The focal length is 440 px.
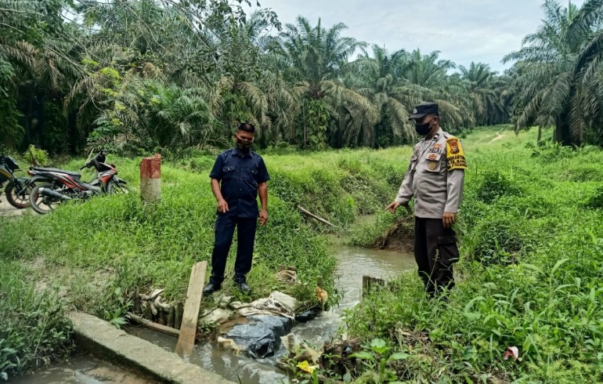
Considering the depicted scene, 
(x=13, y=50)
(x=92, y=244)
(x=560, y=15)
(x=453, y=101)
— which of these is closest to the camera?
(x=92, y=244)

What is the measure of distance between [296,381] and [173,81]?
15.4 meters

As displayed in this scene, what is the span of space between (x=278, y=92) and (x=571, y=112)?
13.5 meters

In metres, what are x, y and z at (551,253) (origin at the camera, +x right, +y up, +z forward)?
(2.41, -0.59, 4.25)

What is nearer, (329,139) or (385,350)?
(385,350)

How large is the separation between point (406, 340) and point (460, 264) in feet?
6.53

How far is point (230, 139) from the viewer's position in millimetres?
19344

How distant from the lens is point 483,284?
11.8 feet

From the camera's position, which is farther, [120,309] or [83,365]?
[120,309]

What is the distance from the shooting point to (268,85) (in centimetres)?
2152

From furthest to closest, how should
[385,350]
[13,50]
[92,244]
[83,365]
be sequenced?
[13,50], [92,244], [83,365], [385,350]

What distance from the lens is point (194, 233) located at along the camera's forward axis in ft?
19.5

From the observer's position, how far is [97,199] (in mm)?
6883

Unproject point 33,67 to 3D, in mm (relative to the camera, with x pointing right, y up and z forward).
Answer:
(-8998, 4164, 14781)

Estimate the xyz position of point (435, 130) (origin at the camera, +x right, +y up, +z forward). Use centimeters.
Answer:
(120, 55, 394)

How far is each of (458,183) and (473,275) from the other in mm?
1125

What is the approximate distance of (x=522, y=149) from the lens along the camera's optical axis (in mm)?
26000

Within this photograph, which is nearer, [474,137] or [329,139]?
[329,139]

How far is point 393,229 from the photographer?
9.28m

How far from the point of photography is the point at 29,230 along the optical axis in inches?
217

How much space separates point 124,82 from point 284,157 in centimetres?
711

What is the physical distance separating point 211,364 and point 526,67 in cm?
2365

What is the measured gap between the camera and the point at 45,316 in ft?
11.0
